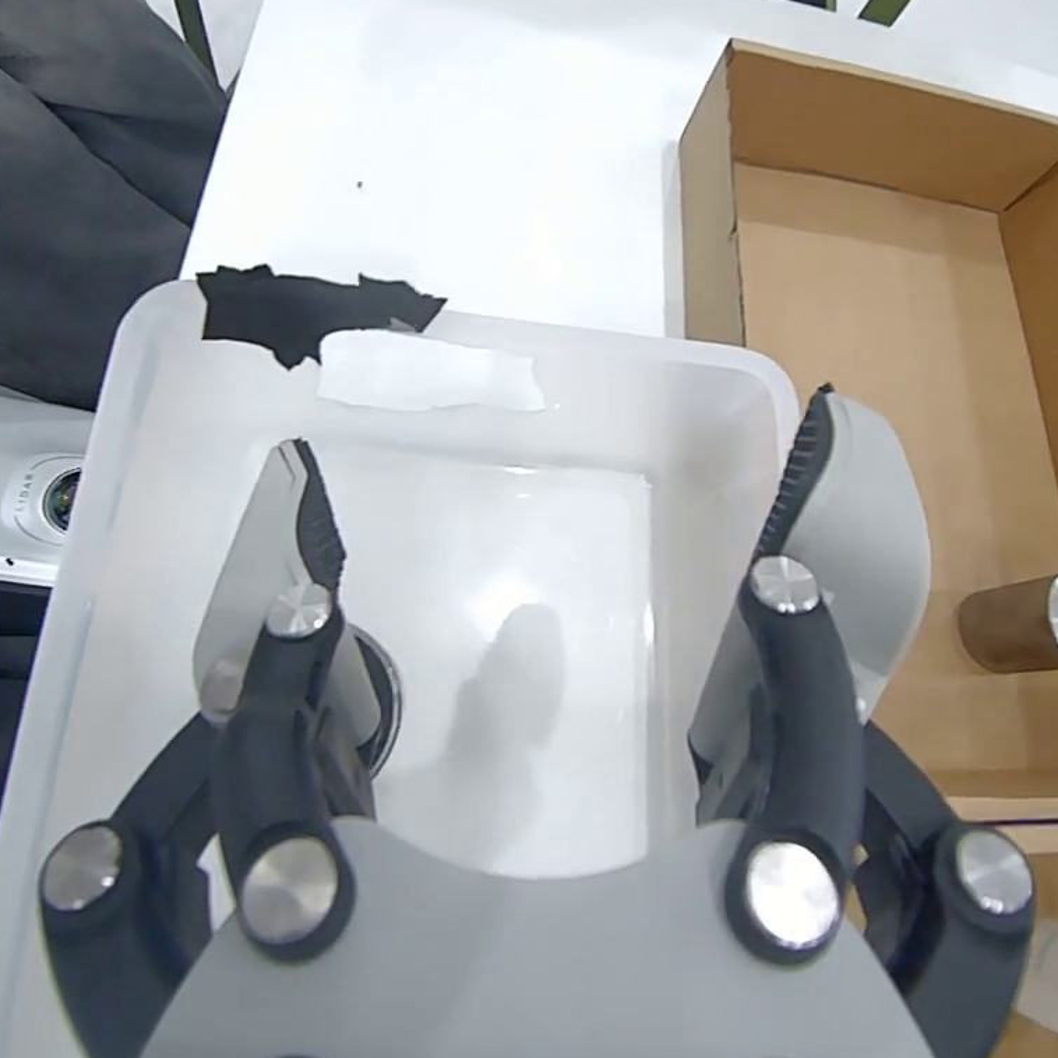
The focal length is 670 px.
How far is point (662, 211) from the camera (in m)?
0.351
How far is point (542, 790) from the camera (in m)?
0.248
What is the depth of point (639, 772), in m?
0.257
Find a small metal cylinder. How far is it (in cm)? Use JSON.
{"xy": [1055, 621], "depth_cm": 25.2}
